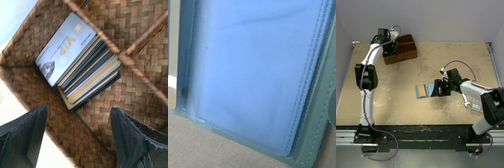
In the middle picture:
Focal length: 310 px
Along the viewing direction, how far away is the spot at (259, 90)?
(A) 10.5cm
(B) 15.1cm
B
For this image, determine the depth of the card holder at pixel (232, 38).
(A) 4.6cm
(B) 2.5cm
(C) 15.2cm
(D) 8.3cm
C
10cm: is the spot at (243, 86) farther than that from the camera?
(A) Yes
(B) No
A
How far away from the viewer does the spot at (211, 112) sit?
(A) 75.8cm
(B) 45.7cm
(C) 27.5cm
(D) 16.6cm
D
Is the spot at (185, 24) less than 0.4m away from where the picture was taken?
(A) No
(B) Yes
B
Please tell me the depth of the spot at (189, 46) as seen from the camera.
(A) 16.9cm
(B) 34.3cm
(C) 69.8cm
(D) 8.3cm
A
